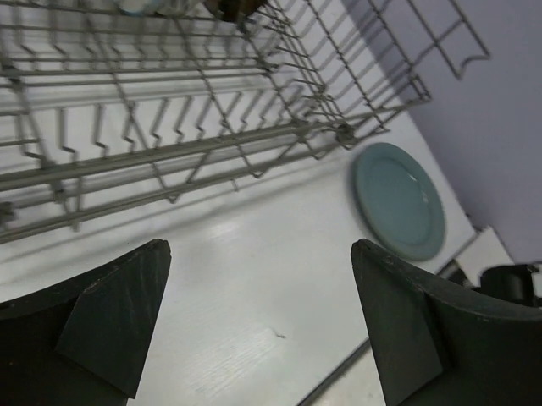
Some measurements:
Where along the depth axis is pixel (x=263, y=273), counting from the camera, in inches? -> 15.8 inches
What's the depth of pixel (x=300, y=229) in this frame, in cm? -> 45.4 centimeters
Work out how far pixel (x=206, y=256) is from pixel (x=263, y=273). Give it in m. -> 0.074 meters
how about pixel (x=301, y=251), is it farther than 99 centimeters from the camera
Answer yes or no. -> no
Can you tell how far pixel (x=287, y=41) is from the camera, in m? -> 0.561 meters
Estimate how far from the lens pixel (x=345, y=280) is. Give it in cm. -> 46.3 centimeters
